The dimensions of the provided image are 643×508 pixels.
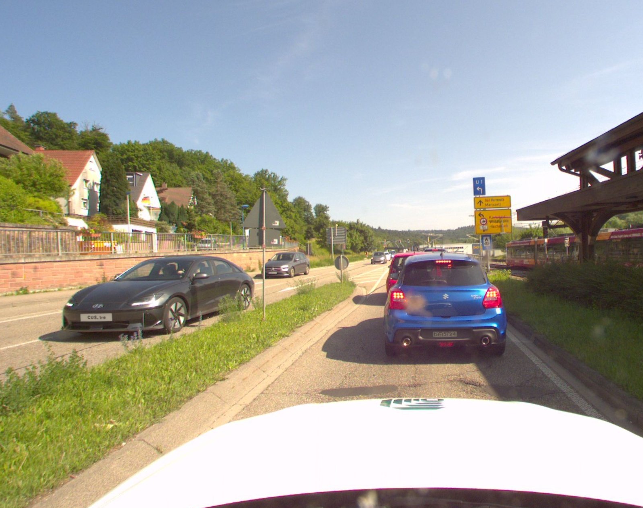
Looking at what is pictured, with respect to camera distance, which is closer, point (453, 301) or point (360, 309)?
point (453, 301)

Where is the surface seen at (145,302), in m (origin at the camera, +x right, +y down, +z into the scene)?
(-3.14, 0.90, 8.27)

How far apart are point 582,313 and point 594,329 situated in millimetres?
1894

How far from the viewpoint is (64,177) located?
3208 centimetres

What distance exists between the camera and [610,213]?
36.4 ft

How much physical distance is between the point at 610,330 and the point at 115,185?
204ft

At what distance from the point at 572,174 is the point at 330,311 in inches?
353

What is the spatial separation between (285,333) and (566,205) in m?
8.16

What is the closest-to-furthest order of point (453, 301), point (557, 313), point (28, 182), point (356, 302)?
point (453, 301) < point (557, 313) < point (356, 302) < point (28, 182)

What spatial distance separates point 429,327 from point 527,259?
40.9 m

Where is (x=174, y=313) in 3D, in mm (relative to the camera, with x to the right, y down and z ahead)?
(-2703, 1136, 8428)

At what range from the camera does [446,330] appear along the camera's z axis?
5.07 m

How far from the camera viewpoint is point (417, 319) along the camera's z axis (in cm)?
514

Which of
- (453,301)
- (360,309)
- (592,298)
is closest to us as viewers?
(453,301)

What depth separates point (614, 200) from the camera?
27.7ft

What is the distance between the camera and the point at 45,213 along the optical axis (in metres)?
28.6

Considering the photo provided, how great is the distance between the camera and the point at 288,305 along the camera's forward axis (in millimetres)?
10052

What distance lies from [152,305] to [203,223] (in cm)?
6523

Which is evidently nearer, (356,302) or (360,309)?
(360,309)

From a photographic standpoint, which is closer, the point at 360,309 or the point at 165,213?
the point at 360,309

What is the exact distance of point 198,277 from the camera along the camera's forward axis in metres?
9.40

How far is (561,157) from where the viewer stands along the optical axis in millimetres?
11042

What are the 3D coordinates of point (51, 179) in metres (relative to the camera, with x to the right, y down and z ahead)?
(-17.75, -5.03, 31.51)
